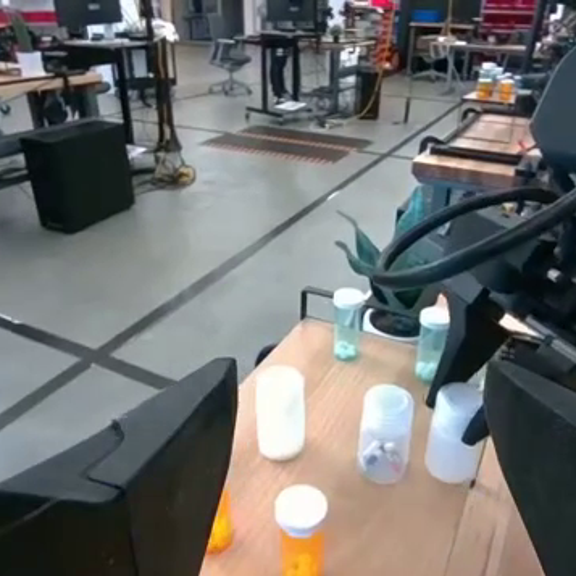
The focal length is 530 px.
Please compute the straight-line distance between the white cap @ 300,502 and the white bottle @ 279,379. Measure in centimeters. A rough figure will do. Just about 10 cm.
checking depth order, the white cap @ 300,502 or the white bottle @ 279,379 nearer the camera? The white cap is closer to the camera.
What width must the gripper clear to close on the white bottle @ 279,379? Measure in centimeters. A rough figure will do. About 3 cm, judging by the image.
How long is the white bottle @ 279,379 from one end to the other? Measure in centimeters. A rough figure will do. close to 7 cm
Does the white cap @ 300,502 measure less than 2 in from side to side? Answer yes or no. yes
